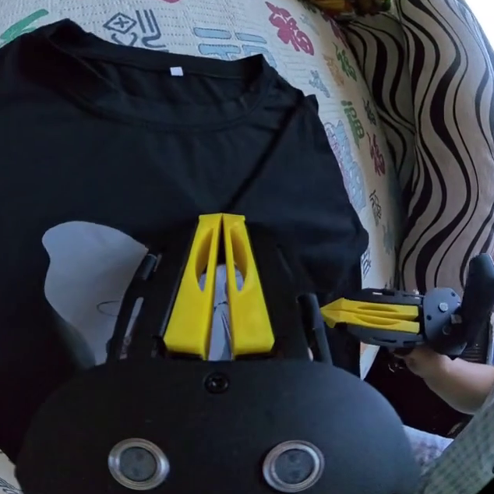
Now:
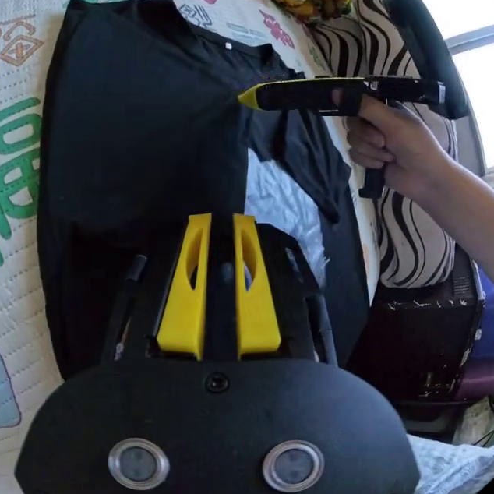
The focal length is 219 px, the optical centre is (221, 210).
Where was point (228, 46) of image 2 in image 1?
[176, 71]
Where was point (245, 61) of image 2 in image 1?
[212, 88]
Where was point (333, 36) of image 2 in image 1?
[370, 37]
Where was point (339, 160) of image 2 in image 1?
[350, 227]
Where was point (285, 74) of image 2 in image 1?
[286, 98]
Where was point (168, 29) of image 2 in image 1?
[58, 76]
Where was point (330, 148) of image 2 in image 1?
[339, 212]
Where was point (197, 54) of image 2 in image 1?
[102, 107]
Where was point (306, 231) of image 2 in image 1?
hidden
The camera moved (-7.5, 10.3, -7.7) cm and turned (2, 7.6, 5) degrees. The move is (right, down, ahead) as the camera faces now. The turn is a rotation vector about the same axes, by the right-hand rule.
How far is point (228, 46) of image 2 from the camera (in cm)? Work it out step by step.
Match in image 1: (176, 71)
Lens distortion: too large to triangulate
Depth ~ 23.0 cm
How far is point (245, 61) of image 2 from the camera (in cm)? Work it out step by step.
Match in image 1: (212, 88)
Lens distortion: too large to triangulate
Depth ~ 25.0 cm
